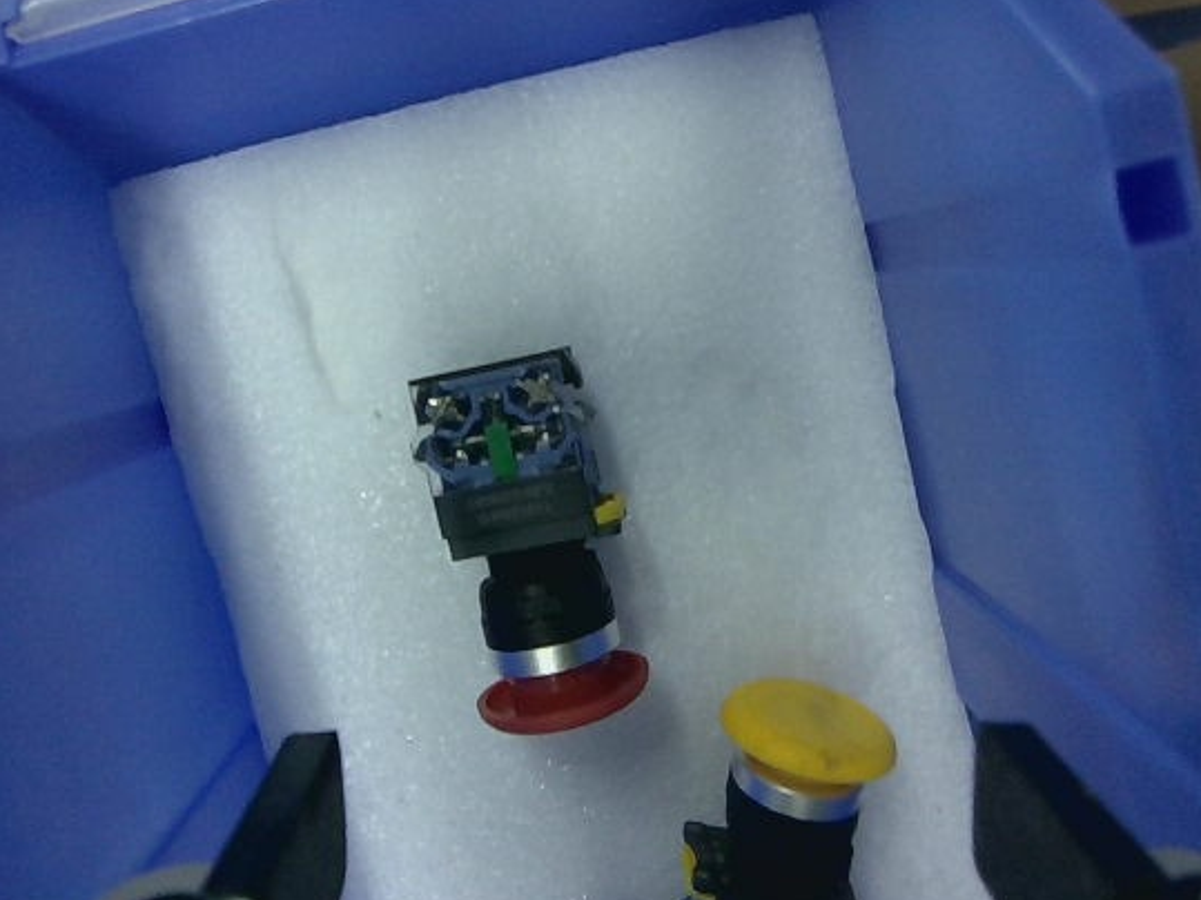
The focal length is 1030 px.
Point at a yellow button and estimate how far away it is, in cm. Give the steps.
Location: (809, 734)
Edge pixels: (727, 734), (892, 734)
Size in pixels = 892 − 727 = 165 px
True size ≈ 3.7 cm
Distance = focal length × true size ÷ size in pixels = 1030 × 3.7 ÷ 165 = 23.1 cm
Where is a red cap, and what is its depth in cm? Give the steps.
Location: (580, 696)
Edge pixels: (485, 717), (647, 676)
Size in pixels = √((647 − 485)² + (717 − 676)²) = 167 px
True size ≈ 3.6 cm
Distance = focal length × true size ÷ size in pixels = 1030 × 3.6 ÷ 167 = 22.2 cm
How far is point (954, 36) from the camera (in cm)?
16.9
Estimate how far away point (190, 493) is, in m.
0.251
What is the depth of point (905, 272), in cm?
22.2
